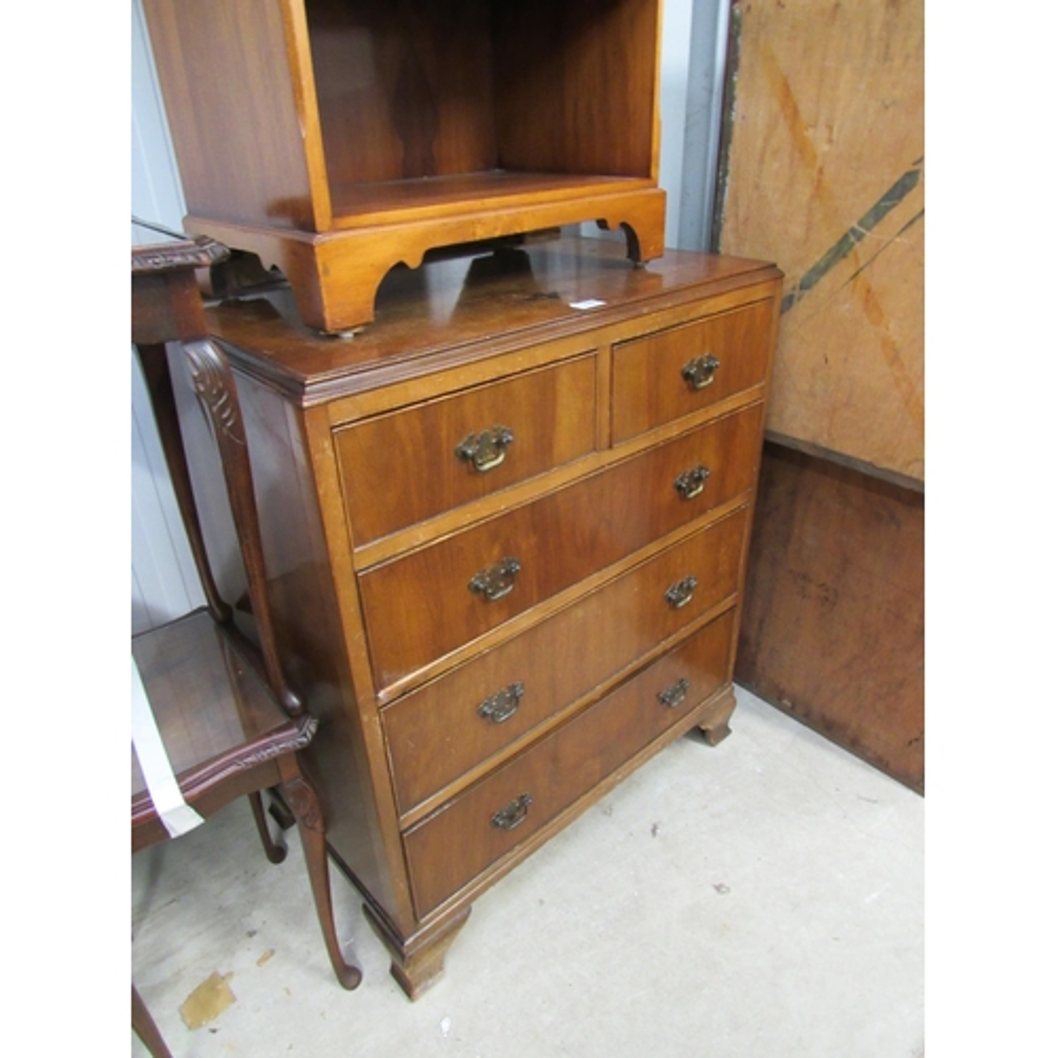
From where the picture was taken, the long drawer at pixel column 551, row 544 is about one hundred fifty centimetres away.
Of the spot at column 367, row 549 and the spot at column 896, row 388, the shallower in depth is the spot at column 367, row 549.
Comparing how far the spot at column 199, row 741 and the spot at column 606, row 771 are from the camera, the farther is the spot at column 606, row 771.
The long drawer at pixel column 551, row 544 and the spot at column 896, row 388 sit about sixty-four centimetres from each other.
The spot at column 606, row 771 and the spot at column 367, row 549 are seventy-six centimetres apart.
